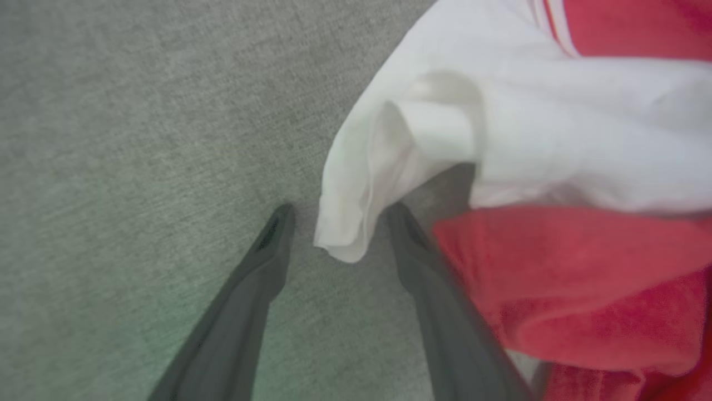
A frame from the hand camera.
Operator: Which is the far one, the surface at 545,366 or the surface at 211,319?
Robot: The surface at 545,366 is the farther one.
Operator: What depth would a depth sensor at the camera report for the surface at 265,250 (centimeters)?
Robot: Around 7.8 centimetres.
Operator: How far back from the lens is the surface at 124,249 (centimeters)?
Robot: Approximately 8.5 centimetres.
